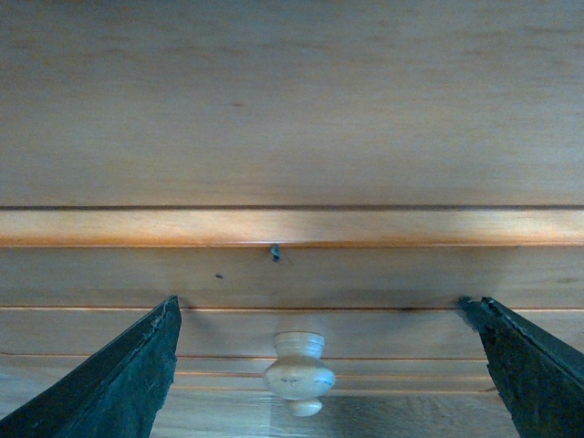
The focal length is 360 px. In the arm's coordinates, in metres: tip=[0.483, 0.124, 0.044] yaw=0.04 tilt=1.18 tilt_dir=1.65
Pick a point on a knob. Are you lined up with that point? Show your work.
Knob: at (299, 373)
Going straight down, the gripper lands at: (321, 304)
Error right in the picture ≈ -0.007 m
Error up in the picture ≈ -0.012 m
Picture right, in the arm's axes = (cos(yaw), sin(yaw)) = (cos(0.04), sin(0.04)) = (0.999, 0.040)
Picture up, in the arm's axes = (-sin(yaw), cos(yaw)) = (-0.040, 0.999)
Move = error right × picture right + error up × picture up = -0.007 × (0.999, 0.040) + (-0.012) × (-0.040, 0.999) = (-0.007, -0.012) m
Target = tip + move = (0.483, 0.124) + (-0.007, -0.012) = (0.476, 0.112) m
Distance to move = √((-0.007)² + (-0.012)²) = 0.014 m
Lined up (within 0.02 m)? 0.014 < 0.02, so yes
